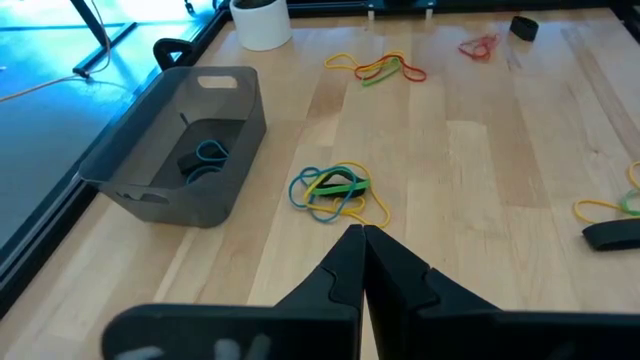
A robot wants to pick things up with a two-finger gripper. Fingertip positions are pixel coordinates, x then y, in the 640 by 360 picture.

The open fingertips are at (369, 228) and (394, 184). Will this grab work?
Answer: No

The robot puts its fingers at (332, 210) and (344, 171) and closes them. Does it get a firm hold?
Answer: Yes

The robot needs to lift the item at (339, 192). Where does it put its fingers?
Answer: [[330, 217], [347, 165]]

